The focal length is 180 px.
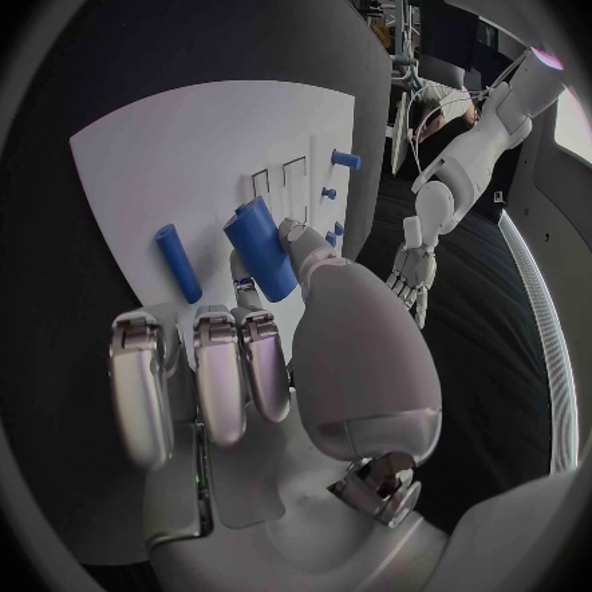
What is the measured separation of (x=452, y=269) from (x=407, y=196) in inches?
44.79

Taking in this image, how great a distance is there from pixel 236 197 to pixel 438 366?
104.8cm

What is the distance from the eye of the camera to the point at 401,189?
1.952 metres

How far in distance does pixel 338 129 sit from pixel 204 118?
0.749 feet

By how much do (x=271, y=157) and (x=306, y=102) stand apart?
82 mm

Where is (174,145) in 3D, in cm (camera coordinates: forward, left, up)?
(8.6, 8.0, 7.9)

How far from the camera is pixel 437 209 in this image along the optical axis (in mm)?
246

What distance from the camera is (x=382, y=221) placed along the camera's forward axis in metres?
1.541

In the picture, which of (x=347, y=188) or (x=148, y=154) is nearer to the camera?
(x=148, y=154)

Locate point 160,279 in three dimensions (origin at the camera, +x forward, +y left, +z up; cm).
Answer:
(10.8, 9.9, 0.9)

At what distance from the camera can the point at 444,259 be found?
118.2 cm

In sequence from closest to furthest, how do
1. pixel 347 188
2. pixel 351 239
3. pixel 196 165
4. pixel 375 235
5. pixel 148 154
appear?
pixel 148 154
pixel 196 165
pixel 347 188
pixel 351 239
pixel 375 235

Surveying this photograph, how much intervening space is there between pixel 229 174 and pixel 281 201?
0.072 m

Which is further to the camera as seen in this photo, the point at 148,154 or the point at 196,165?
the point at 196,165

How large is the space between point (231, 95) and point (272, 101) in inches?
1.91

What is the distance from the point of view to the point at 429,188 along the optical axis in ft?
0.807

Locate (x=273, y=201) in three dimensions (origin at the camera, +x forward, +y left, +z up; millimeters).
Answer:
(180, 23, 80)

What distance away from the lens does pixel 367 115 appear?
1.088 feet

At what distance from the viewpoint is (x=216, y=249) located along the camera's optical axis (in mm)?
146

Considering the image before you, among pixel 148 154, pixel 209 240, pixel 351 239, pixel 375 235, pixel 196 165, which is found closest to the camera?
pixel 148 154

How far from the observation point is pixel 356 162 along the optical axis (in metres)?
0.223

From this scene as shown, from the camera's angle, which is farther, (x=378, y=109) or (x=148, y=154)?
(x=378, y=109)

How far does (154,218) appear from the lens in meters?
0.093
